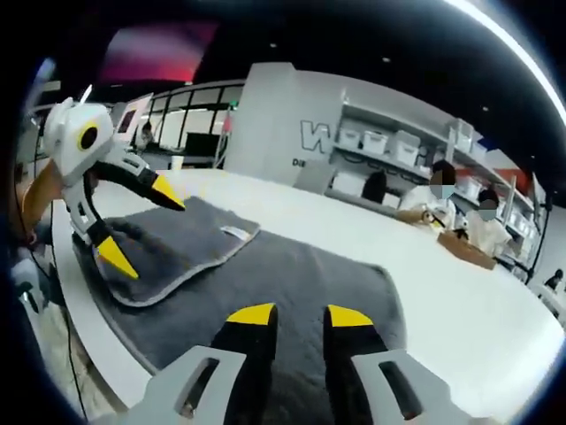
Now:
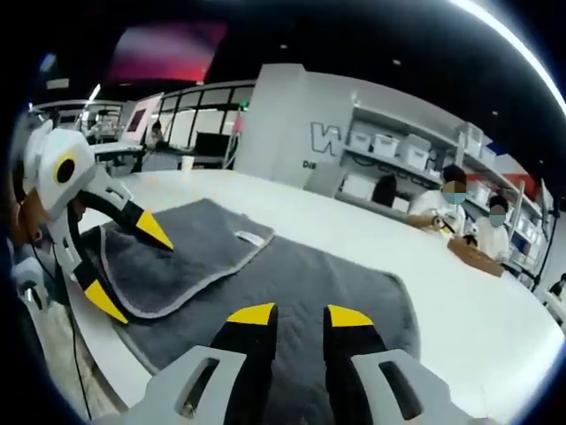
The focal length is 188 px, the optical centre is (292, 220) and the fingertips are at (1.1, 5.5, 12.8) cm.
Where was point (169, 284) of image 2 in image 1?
[156, 274]
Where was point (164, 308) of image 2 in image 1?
[151, 297]
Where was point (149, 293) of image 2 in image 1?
[137, 282]
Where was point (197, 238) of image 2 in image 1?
[184, 232]
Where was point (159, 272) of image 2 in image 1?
[147, 263]
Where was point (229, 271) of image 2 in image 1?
[214, 263]
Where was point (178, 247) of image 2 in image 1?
[165, 240]
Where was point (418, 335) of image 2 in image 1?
[404, 325]
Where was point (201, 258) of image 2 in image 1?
[187, 250]
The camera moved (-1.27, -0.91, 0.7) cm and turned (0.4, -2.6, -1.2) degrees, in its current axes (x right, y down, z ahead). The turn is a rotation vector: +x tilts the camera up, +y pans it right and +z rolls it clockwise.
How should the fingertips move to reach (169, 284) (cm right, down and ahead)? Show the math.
Same point in image 1: (156, 274)
Lens distortion: too large to triangulate
Estimated depth ~ 16.7 cm
Right of the camera ~ -13.7 cm
Down from the camera ~ 7.2 cm
From the fingertips = (right, down, depth) - fingertips = (-13.7, 7.2, 16.7) - (1.1, 5.5, 12.8) = (-14.8, 1.7, 3.9) cm
If I closed now, would that point be between the fingertips? no
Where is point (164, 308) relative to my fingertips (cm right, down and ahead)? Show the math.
Same point in image 1: (151, 297)
Lens distortion: too large to triangulate
Estimated depth ~ 13.8 cm
Right of the camera ~ -12.7 cm
Down from the camera ~ 8.7 cm
From the fingertips = (right, down, depth) - fingertips = (-12.7, 8.7, 13.8) - (1.1, 5.5, 12.8) = (-13.8, 3.2, 1.0) cm
If I closed now, would that point be between the fingertips? no
